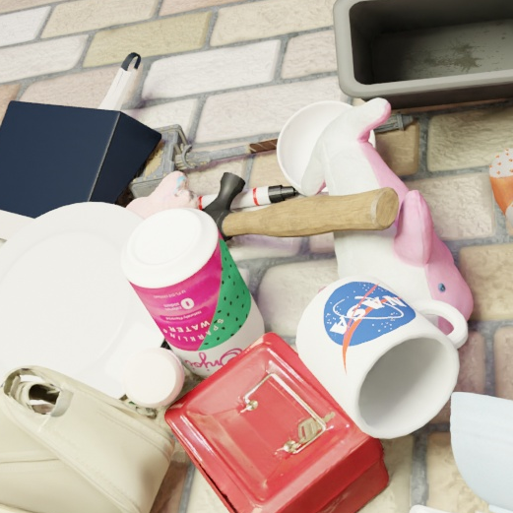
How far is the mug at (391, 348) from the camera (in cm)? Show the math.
Edge pixels: (296, 338), (466, 338)
True span ≈ 13.0 cm
Span in pixels = 466 - 296 = 170 px
Focal length ≈ 900 px
Depth = focal length · true span / span in pixels = 900 · 13.0 / 170 = 68.8 cm
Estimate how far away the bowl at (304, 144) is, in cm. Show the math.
Edge pixels: (339, 100), (301, 193)
True span ≈ 10.7 cm
Span in pixels = √((339 - 301)² + (193 - 100)²) = 100 px
Depth = focal length · true span / span in pixels = 900 · 10.7 / 100 = 96.3 cm
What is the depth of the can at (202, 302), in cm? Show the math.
Edge pixels: (149, 217), (234, 357)
True span ≈ 14.7 cm
Span in pixels = √((234 - 149)² + (357 - 217)²) = 164 px
Depth = focal length · true span / span in pixels = 900 · 14.7 / 164 = 80.7 cm
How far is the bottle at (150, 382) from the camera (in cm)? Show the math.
Edge pixels: (122, 378), (185, 378)
True span ≈ 5.5 cm
Span in pixels = 185 - 122 = 63 px
Depth = focal length · true span / span in pixels = 900 · 5.5 / 63 = 78.6 cm
